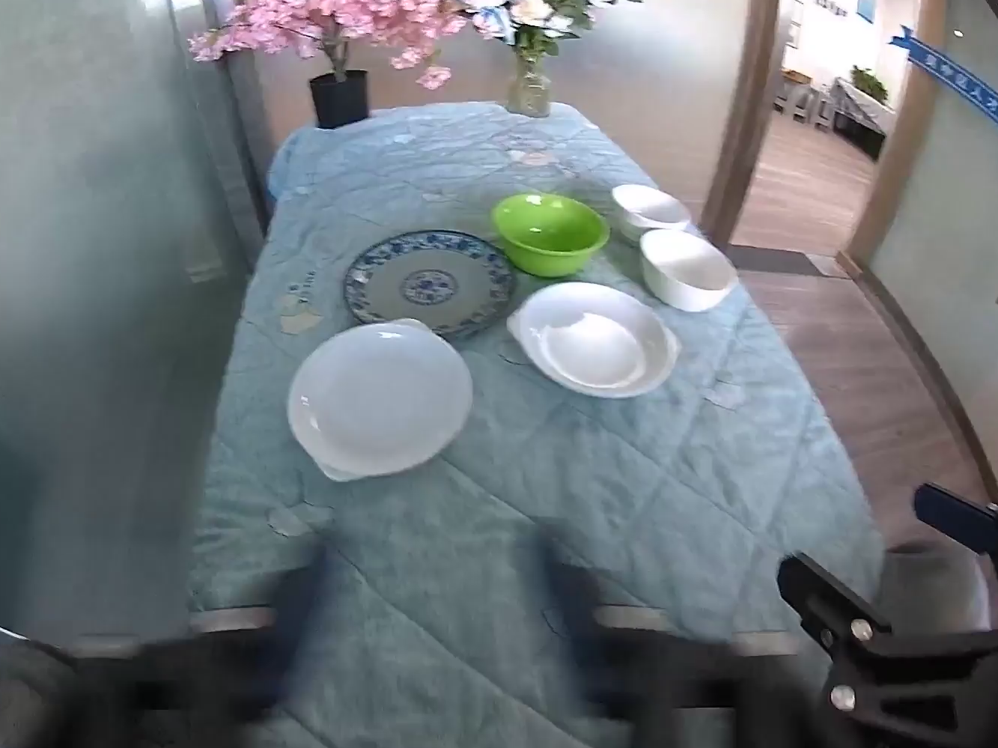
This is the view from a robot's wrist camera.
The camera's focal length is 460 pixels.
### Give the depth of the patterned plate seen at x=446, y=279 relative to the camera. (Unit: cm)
47.2 centimetres

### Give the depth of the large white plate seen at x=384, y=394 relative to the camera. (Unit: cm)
38.3 centimetres

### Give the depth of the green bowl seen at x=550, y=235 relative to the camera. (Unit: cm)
48.8 centimetres

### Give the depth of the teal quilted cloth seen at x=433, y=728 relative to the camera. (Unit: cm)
22.8 centimetres

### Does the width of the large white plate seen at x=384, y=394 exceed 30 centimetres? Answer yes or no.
no

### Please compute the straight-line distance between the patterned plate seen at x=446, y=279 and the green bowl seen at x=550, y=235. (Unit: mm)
136 millimetres

